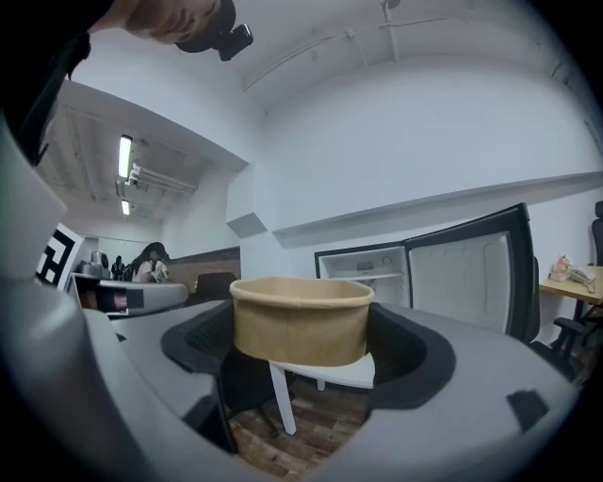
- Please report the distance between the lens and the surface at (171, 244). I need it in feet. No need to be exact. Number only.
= 10
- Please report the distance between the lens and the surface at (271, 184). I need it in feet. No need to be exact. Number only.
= 4
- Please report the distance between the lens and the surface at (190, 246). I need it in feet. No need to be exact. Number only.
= 7
